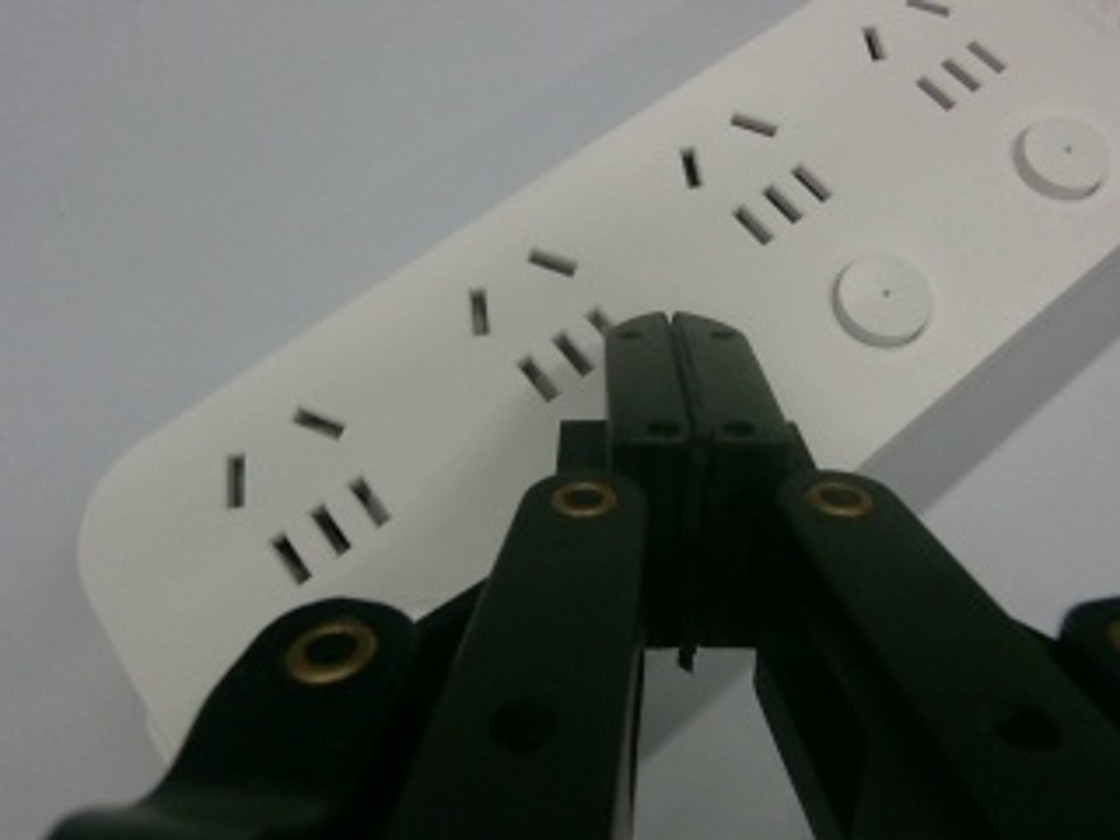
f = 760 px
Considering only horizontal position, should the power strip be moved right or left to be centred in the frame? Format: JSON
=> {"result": "left"}
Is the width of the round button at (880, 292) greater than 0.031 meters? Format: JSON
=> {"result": false}
